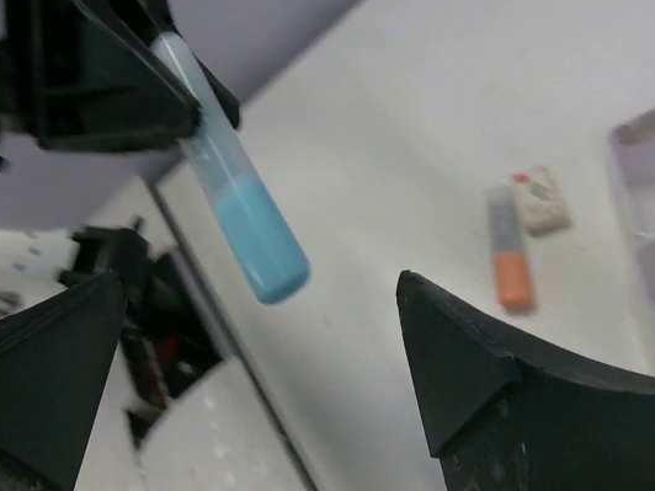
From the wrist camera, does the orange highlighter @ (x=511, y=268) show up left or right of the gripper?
Right
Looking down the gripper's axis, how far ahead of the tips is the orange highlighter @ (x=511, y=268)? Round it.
Approx. 14 cm
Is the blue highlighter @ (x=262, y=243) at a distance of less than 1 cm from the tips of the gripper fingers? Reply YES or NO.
NO
